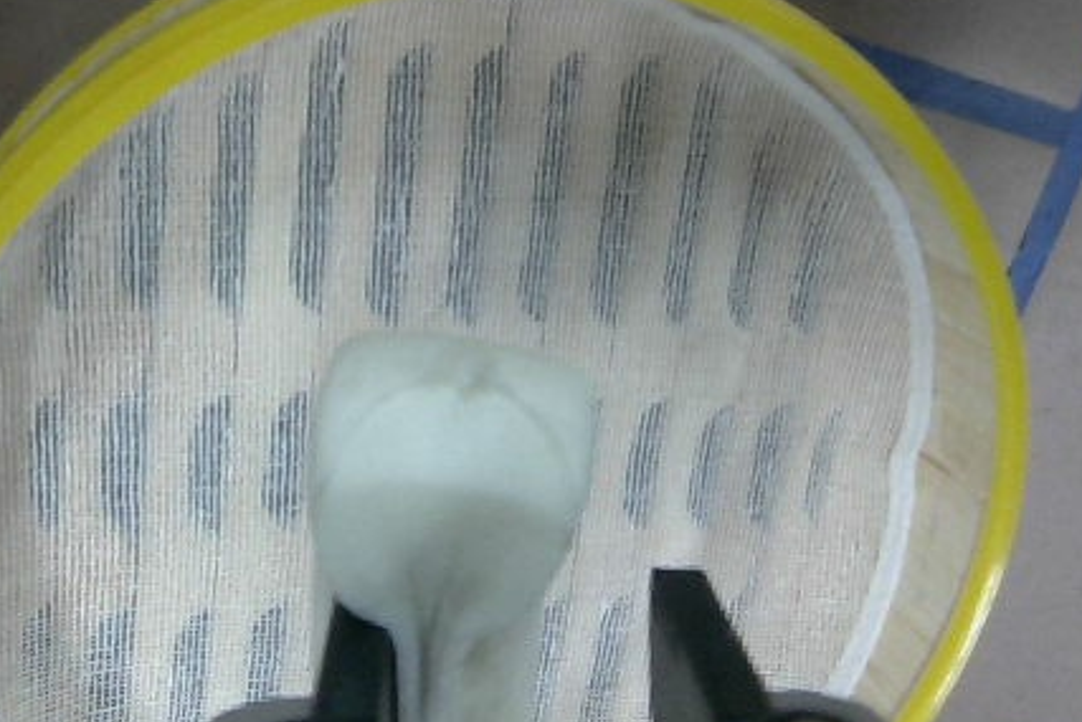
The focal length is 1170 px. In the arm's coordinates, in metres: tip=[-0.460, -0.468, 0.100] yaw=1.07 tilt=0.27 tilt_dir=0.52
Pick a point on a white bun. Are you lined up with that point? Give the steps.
White bun: pixel (454, 454)
Going straight down, the gripper lands at: (509, 628)
Offset right in the picture ≈ -0.004 m
Offset up in the picture ≈ 0.020 m
Picture right, in the arm's axes = (cos(yaw), sin(yaw)) = (cos(1.07), sin(1.07)) = (0.480, 0.877)
Picture up, in the arm's axes = (-sin(yaw), cos(yaw)) = (-0.877, 0.480)
Move = offset right * picture right + offset up * picture up = -0.004 * (0.480, 0.877) + 0.020 * (-0.877, 0.480) = (-0.019, 0.006) m
Goal = tip + move = (-0.460, -0.468) + (-0.019, 0.006) = (-0.479, -0.462) m
Length of the move = sqrt((-0.019)^2 + 0.006^2) = 0.01992 m
Lined up (within 0.02 m)? 0.01992 < 0.02, so yes
